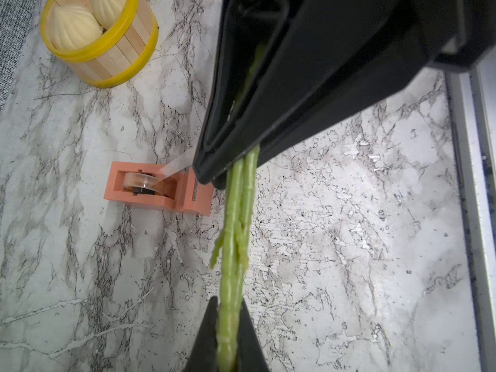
1. With focus locked on the long green bouquet stems seen at (236, 209), does the salmon-orange tape dispenser seen at (156, 201) sit behind the focus or in front of the focus?
Behind the focus.
2. Stitching this image onto the right end of a panorama, would the salmon-orange tape dispenser seen at (156, 201) sit nearer the stitch line than the far edge?
Yes.
3. Which way should the camera pan to bring the salmon-orange tape dispenser seen at (156, 201) to the centre of the view, left or right?
Left.
